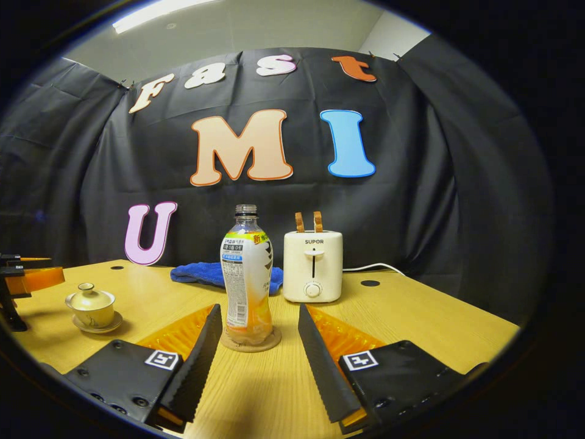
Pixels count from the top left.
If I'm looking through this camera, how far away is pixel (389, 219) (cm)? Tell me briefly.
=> The depth is 58.9 centimetres.
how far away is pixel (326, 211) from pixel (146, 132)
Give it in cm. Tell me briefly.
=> 96.0 centimetres
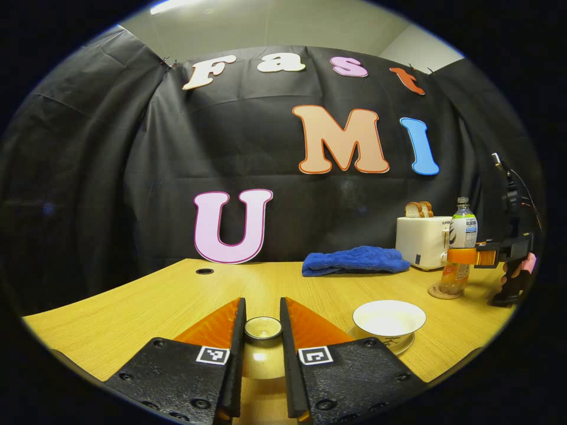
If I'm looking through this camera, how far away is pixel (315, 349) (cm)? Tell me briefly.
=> The depth is 6.8 centimetres.
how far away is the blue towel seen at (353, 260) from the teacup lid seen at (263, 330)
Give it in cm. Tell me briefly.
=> 44.0 centimetres
